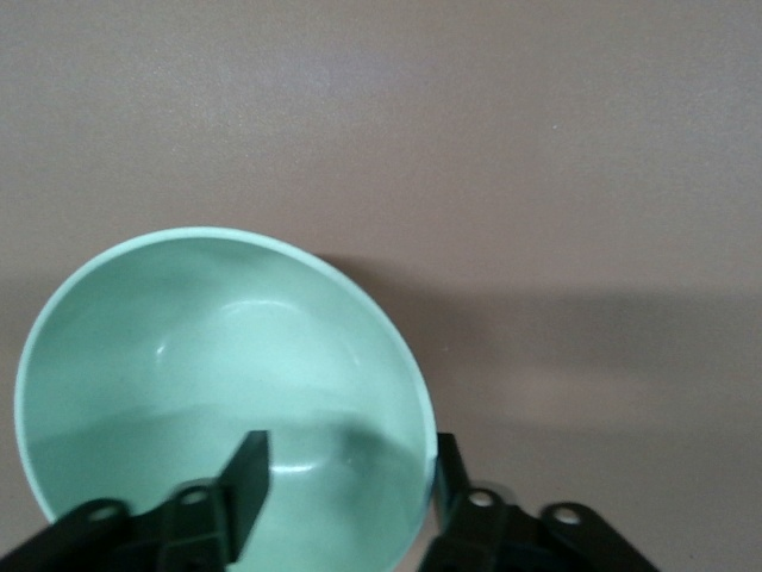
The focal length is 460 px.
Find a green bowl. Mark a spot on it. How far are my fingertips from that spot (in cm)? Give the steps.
Where the fingertips would meet: pixel (353, 455), depth ≈ 16.4 cm
Green bowl: pixel (192, 339), depth ≈ 18.4 cm
Ahead = object depth − fingertip depth = 18.4 − 16.4 = 2.0 cm
Right of the fingertips ≈ -6.6 cm
Down from the fingertips ≈ -3.9 cm
Distance = √(ahead² + right² + down²) = √(2.0² + (-6.6)² + (-3.9)²) = 7.9 cm
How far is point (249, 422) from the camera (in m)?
0.193
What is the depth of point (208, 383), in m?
0.190
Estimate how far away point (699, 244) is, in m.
0.172
